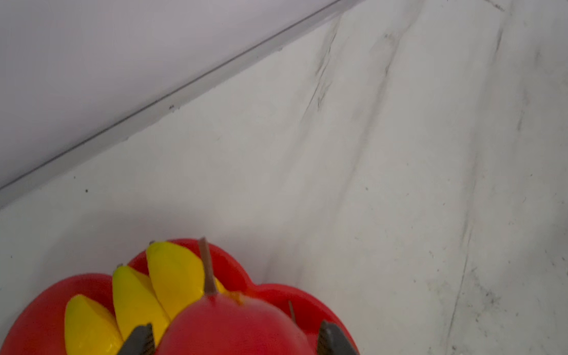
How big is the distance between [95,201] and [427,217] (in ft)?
0.893

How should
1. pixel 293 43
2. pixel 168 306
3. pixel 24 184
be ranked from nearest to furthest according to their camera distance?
1. pixel 168 306
2. pixel 24 184
3. pixel 293 43

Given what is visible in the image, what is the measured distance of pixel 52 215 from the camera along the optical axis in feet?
0.890

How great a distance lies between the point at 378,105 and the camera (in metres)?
0.330

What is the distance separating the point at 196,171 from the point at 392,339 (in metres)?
0.189

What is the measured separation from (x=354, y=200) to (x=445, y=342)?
0.107 meters

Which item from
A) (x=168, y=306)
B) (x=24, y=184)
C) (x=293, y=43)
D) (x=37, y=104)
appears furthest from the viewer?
(x=293, y=43)

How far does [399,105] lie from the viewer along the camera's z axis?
0.332 m

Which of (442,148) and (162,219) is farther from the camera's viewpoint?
(442,148)

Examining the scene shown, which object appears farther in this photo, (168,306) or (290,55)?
(290,55)

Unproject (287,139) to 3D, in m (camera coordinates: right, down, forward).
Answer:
(0.001, -0.033, 0.311)

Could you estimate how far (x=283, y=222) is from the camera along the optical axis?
28.4cm

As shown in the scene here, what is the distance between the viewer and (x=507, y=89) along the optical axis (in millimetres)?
345

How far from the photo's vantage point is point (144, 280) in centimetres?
19.8

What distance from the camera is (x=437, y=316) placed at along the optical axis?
0.880ft

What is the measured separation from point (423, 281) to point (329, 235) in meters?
0.072

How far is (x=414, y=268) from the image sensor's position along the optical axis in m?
0.279

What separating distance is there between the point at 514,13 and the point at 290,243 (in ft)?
1.070

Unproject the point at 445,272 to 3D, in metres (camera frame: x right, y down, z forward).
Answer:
(0.116, 0.064, 0.280)

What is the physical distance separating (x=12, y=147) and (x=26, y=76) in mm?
74

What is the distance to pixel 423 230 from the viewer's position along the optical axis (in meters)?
0.290

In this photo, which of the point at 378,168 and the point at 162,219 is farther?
the point at 378,168

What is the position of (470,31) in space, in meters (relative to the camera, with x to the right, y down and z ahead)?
(0.185, -0.140, 0.369)
